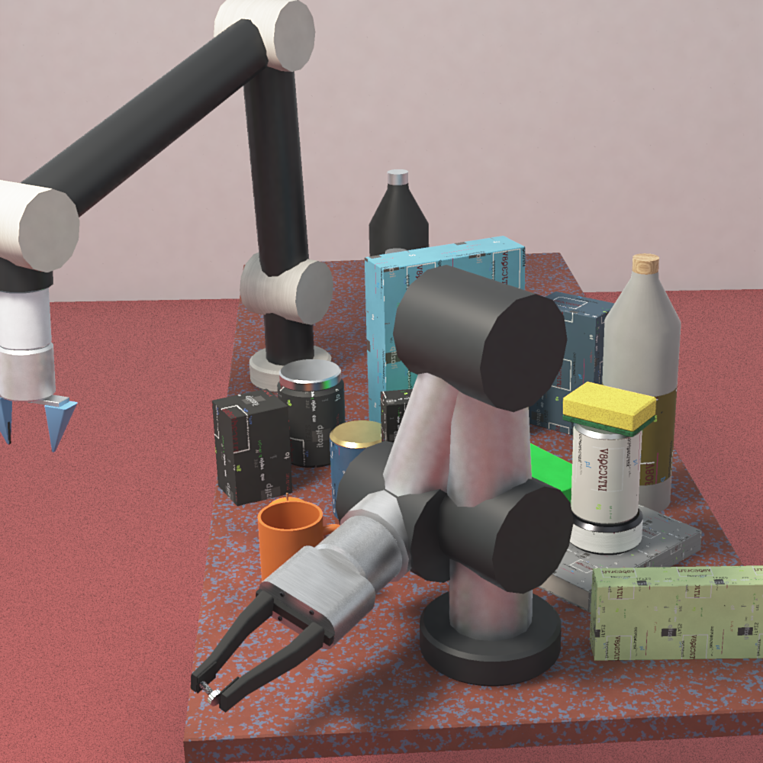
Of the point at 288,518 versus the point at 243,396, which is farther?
the point at 243,396

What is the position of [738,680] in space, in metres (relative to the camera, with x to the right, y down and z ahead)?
(0.349, 0.292, 1.366)

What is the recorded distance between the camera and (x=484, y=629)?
137.3cm

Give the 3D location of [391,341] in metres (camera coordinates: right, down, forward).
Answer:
(0.013, -0.050, 1.756)

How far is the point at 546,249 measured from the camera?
14.703 ft

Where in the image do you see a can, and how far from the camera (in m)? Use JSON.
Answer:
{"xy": [605, 475], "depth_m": 1.512}

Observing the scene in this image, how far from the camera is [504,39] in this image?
13.888 ft

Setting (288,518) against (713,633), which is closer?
(713,633)

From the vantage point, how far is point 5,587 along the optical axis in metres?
2.876

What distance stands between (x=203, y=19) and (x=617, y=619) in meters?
3.226

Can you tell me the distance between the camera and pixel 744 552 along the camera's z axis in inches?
115.74

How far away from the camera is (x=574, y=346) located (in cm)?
185.6

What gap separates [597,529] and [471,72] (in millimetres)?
2951

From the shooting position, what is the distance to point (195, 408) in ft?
12.207

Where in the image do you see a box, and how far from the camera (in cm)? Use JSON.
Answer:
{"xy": [252, 446], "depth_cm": 171.3}

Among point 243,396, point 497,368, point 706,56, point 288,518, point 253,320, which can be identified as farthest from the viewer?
point 706,56

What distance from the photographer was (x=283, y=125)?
1.931 metres

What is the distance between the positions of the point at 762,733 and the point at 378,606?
416 millimetres

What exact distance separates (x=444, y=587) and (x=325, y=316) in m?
0.918
